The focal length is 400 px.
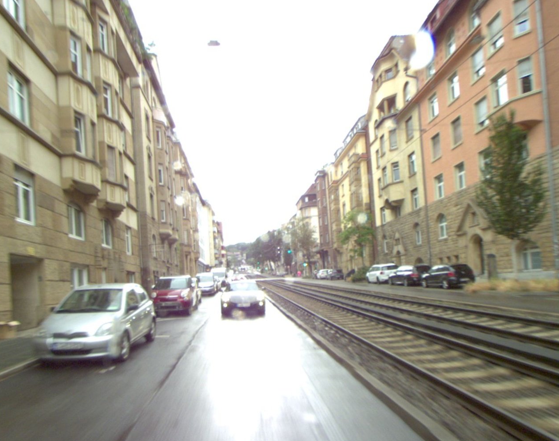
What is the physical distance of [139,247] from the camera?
2609cm

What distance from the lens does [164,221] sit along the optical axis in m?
34.4

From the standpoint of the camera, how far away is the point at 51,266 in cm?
1357

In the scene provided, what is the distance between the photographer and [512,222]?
19.8 meters

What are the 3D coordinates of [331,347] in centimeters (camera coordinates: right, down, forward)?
(107, 273, 843)

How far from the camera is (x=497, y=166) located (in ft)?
66.6

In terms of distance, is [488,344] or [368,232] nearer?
[488,344]

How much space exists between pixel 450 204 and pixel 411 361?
27623mm

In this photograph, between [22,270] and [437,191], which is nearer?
[22,270]

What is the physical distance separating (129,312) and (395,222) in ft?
128

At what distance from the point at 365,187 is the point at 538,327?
145ft

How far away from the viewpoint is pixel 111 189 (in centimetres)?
1960

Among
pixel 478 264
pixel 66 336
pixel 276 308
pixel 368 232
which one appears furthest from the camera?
pixel 368 232

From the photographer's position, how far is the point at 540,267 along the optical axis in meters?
24.0

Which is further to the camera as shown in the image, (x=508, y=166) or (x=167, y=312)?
(x=508, y=166)

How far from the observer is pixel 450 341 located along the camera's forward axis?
889 cm

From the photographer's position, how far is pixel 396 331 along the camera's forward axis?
10.4 meters

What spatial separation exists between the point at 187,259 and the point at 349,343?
43.0m

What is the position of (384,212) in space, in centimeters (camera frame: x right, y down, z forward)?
(1164, -54, 4763)

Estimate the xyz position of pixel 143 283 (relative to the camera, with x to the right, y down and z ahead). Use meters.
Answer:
(-10.25, 4.72, 28.87)

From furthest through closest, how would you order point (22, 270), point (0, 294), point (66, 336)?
point (22, 270), point (0, 294), point (66, 336)

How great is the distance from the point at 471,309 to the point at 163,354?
10569mm

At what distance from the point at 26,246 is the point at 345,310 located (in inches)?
448
